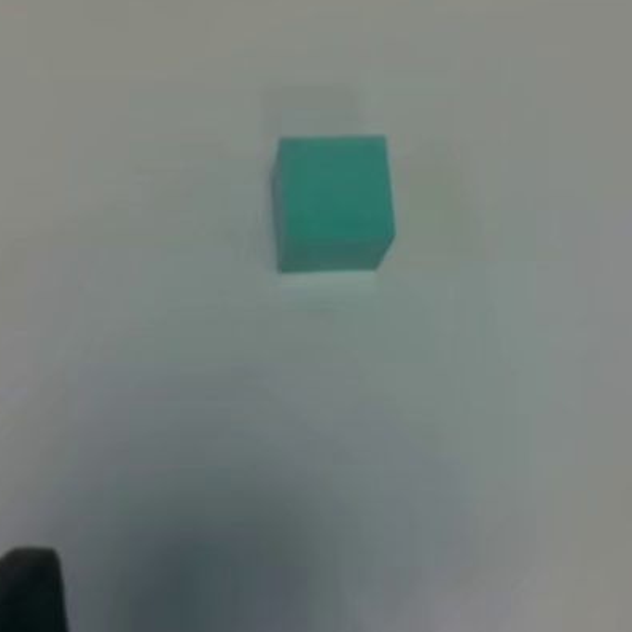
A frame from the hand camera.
the teal cube along-axis offset from fingertips = 0.227 metres
lateral move to align with the teal cube = 0.005 metres to the left
